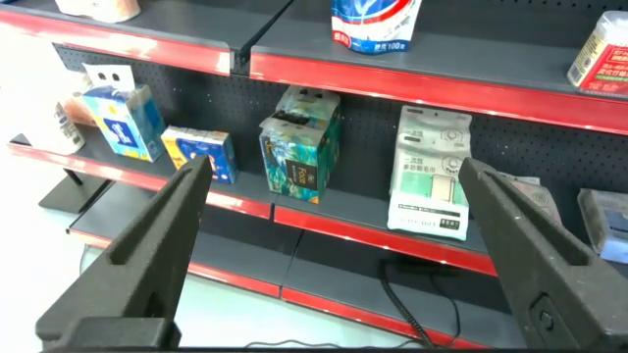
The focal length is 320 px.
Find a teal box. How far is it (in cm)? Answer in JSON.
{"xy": [125, 112], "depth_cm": 75.4}
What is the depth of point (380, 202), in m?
0.79
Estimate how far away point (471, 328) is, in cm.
96.3
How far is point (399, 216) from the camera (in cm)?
71.5
